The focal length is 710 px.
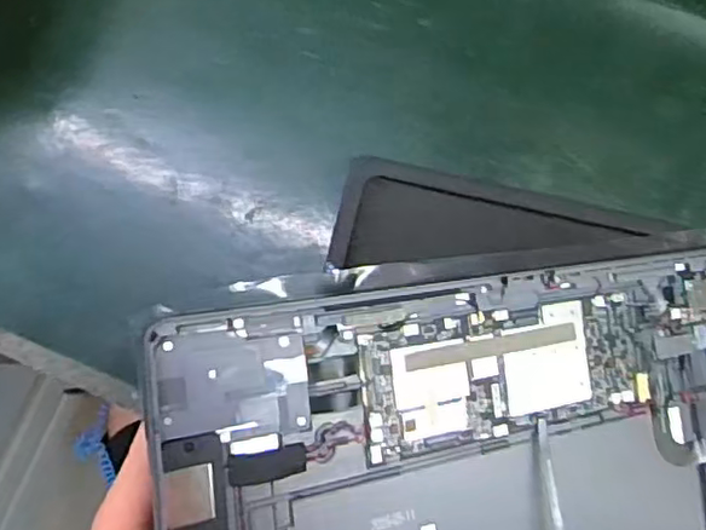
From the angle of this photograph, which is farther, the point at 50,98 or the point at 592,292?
the point at 50,98

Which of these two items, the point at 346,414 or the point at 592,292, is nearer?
the point at 346,414

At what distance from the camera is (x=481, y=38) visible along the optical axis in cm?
43.4

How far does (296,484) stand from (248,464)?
0.060ft

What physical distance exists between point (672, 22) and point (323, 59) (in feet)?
0.722

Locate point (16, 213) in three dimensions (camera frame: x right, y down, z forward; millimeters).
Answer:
(-208, -35, 454)

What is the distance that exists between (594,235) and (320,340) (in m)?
0.222

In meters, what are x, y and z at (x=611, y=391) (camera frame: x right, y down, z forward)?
(0.105, 0.049, 0.293)

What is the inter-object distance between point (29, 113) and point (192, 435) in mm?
324

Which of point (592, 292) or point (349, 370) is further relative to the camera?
point (592, 292)

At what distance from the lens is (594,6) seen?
1.395 feet

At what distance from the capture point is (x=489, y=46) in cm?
43.4

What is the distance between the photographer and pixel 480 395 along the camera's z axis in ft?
0.889

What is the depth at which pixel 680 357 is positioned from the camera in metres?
0.308

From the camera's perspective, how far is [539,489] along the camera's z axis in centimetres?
28.1

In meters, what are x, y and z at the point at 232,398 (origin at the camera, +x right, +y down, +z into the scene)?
(-0.038, 0.041, 0.237)

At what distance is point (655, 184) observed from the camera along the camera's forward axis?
42.3cm

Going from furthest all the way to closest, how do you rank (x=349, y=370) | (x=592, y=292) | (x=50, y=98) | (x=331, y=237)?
(x=50, y=98)
(x=331, y=237)
(x=592, y=292)
(x=349, y=370)

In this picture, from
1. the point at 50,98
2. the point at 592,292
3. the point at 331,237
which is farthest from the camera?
the point at 50,98

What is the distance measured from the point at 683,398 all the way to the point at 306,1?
1.041ft

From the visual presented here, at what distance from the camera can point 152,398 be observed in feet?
0.746

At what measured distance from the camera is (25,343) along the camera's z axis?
0.439m

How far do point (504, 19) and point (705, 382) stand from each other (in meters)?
0.244
